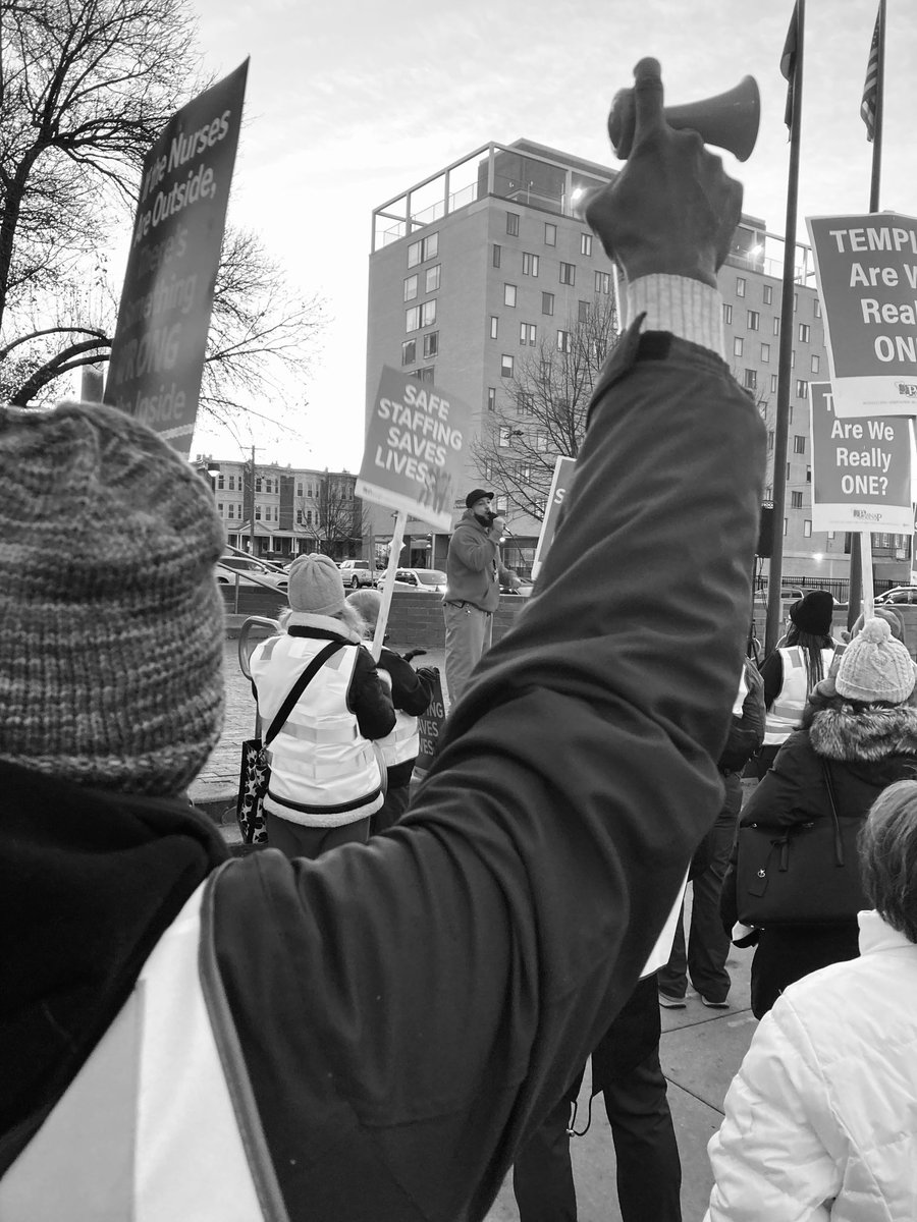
Query: Figure out the length of the black leather bag. Use meters.
Result: about 0.43 m
Query: Which one is less deep in the scene, the dark trousers at (705, 911) or the black leather bag?
Result: the black leather bag
